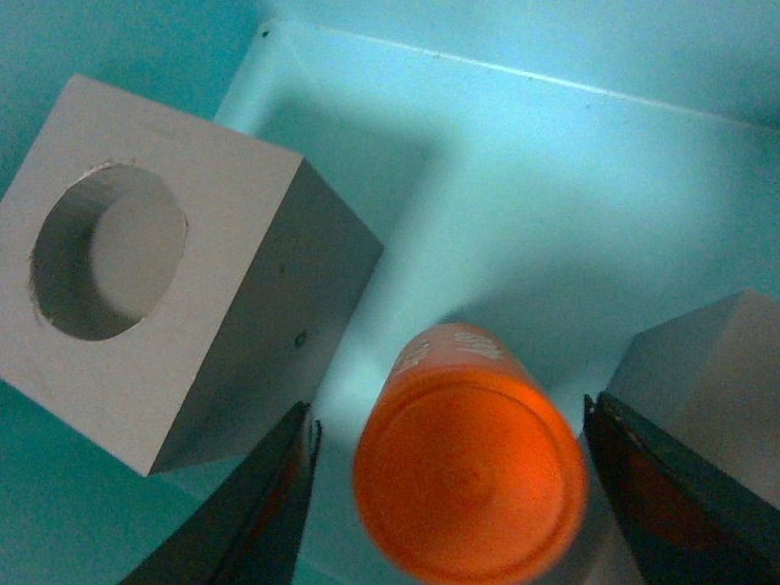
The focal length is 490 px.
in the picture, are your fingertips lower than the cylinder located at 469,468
no
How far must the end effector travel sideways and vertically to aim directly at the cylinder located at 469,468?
0.7 cm right and 0.2 cm down
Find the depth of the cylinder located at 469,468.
roughly 9.0 cm
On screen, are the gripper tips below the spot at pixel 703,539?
no
